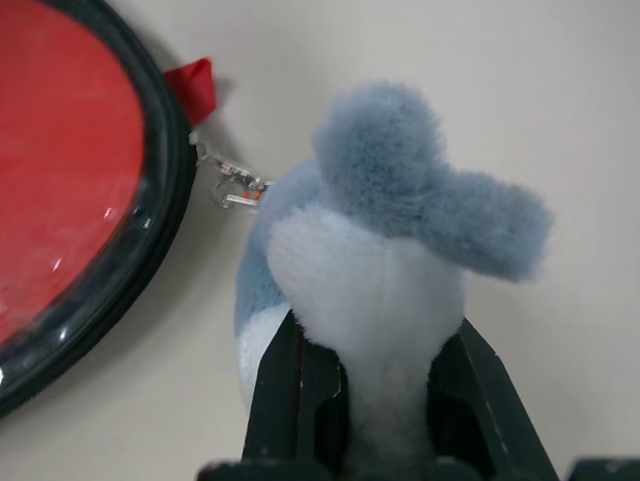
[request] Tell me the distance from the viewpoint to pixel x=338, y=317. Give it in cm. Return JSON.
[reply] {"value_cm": 6.3}
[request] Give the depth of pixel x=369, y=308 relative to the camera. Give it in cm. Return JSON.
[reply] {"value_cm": 6.1}
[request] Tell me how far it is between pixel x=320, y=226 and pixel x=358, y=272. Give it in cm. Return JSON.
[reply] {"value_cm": 0.9}
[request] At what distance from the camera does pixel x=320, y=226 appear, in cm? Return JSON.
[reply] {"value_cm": 6.4}
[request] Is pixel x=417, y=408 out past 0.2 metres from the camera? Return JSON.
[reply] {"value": false}
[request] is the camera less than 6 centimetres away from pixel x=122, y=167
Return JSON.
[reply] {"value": false}
